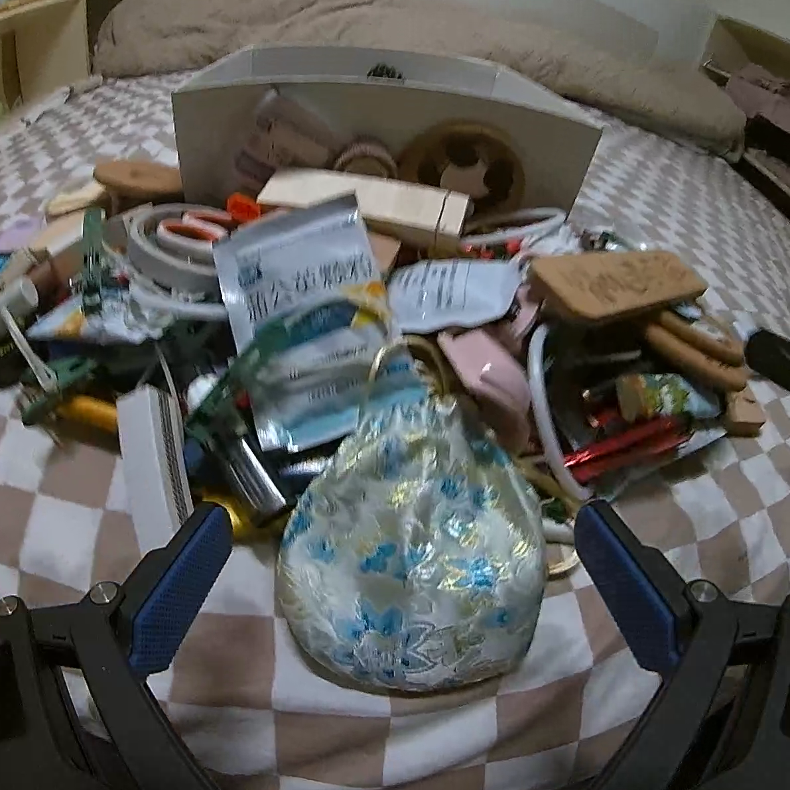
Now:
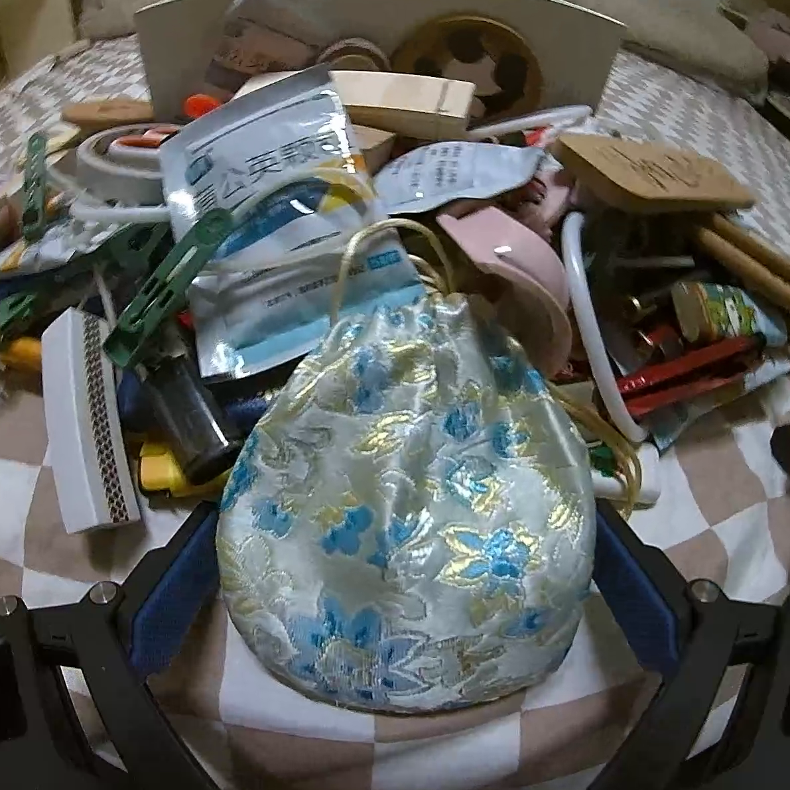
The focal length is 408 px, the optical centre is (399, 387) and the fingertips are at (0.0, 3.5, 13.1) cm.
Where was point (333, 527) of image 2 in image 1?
[367, 556]
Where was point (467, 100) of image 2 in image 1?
[463, 215]
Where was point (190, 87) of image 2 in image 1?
[219, 171]
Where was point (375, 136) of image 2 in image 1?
[387, 250]
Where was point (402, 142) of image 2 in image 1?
[405, 249]
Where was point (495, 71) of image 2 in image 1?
[486, 176]
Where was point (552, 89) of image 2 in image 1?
[533, 189]
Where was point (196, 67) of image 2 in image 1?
[225, 152]
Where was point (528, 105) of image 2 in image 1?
[512, 203]
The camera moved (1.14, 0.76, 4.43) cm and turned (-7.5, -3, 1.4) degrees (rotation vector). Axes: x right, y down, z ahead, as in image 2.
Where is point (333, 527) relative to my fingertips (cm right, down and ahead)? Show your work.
Match in image 1: (367, 556)
Lens distortion: small
Corrected for the turn = (367, 556) rotated by (7.5, 3, -1.4) degrees = (393, 496)
Disparity in x = 393 - 333 = 60 px
Pixels from centre = 393 - 399 = -6 px
Depth = (focal length × move right - pixels from centre × move ahead) / disparity = (408 × 1.14 - (-6) × 4.43) / 60 = (465.12 - (-26.58)) / 60 = 491.7 / 60 = 8.2 cm
Right of the camera ≈ -1.4 cm
Down from the camera ≈ 3.0 cm
From the fingertips = (right, down, depth) - fingertips = (-1.4, 3.0, 8.2) - (0.0, 3.5, 13.1) = (-1.4, -0.5, -4.9) cm
Between the fingers? maybe
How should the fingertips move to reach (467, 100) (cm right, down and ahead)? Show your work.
Match in image 1: (463, 215)
Lens distortion: too large to triangulate
Depth by eye ≈ 15.0 cm
Right of the camera ≈ 3.1 cm
Down from the camera ≈ -13.1 cm
From the fingertips = (right, down, depth) - fingertips = (3.1, -13.1, 15.0) - (0.0, 3.5, 13.1) = (3.1, -16.6, 1.9) cm
Between the fingers? no
